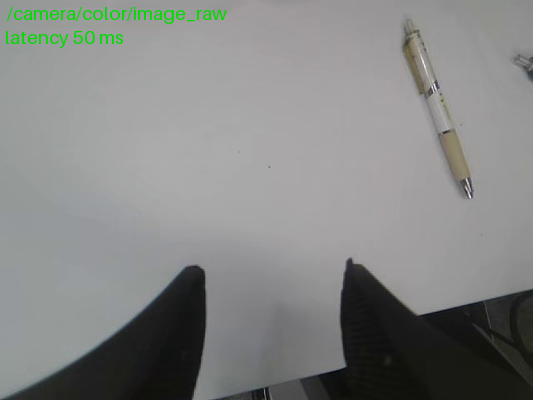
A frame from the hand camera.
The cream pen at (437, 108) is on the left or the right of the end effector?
That's right.
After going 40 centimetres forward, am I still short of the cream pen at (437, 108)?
No.
